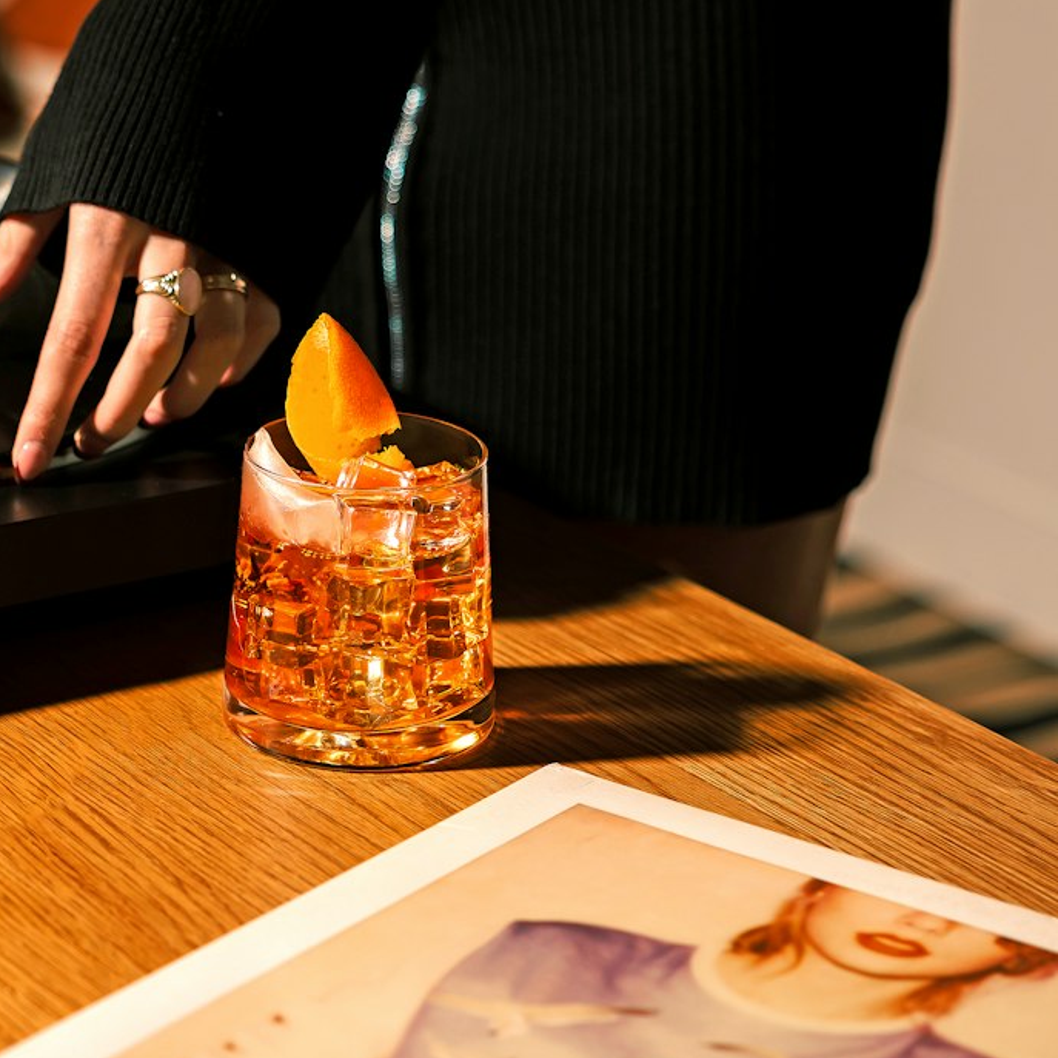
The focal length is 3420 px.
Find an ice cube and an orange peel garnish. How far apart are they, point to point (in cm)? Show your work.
Ice cube: pixel (287, 501), depth ≈ 90.4 cm
Orange peel garnish: pixel (339, 404), depth ≈ 91.1 cm
Offset in the image plane ≈ 2.9 cm
Depth offset = 91.1 − 90.4 = 0.7 cm
Total distance = √(offset in the image plane² + depth offset²) = √(2.9² + 0.7²) = 3.0 cm
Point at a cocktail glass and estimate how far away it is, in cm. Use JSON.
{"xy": [364, 606], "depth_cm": 90.3}
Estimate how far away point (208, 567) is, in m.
0.996
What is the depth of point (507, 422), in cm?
126.7
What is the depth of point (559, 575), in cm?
105.6
